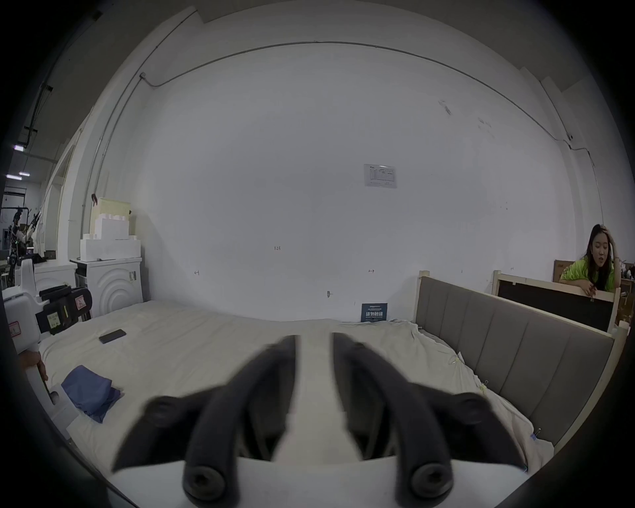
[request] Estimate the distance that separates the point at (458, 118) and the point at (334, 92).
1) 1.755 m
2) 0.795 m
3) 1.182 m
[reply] 3) 1.182 m
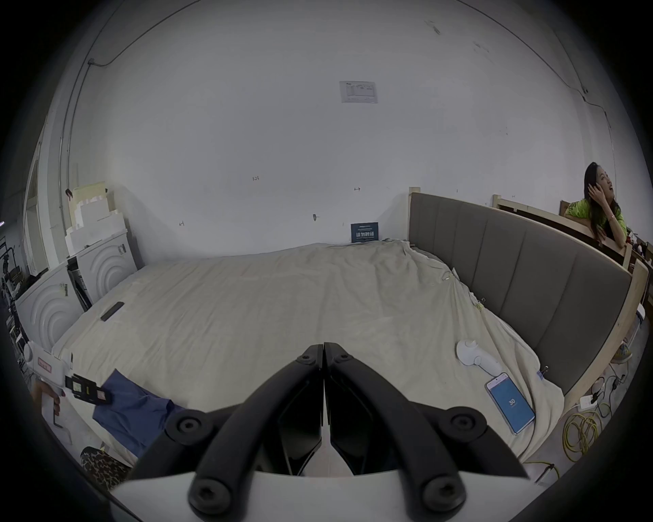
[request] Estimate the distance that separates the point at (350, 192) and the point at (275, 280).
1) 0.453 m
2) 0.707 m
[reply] 2) 0.707 m
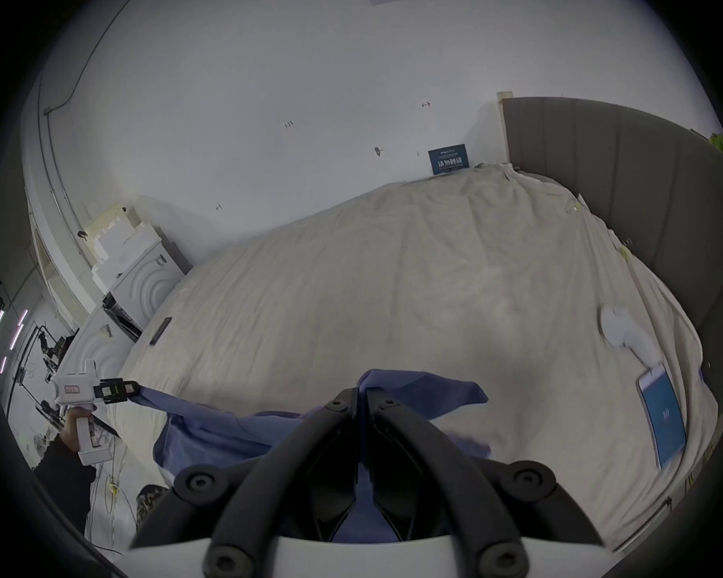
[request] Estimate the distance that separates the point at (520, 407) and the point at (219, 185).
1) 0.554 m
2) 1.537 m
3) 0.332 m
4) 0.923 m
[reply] 2) 1.537 m
